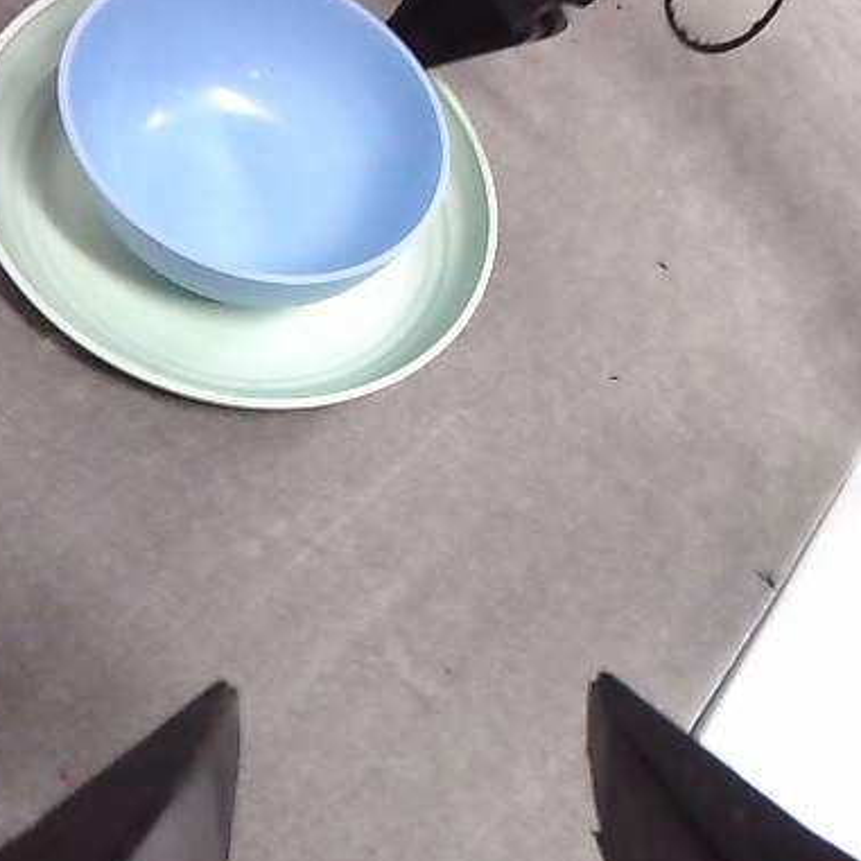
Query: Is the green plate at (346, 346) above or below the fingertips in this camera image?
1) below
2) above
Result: 2
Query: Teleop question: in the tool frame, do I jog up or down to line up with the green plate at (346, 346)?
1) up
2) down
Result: 2
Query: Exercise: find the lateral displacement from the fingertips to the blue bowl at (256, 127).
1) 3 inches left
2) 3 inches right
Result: 1
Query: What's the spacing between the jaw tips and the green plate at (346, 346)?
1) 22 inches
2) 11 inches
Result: 2
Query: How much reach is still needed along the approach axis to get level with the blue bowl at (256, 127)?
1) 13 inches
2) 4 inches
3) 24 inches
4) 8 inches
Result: 1
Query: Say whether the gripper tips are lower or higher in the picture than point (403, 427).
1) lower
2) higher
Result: 1
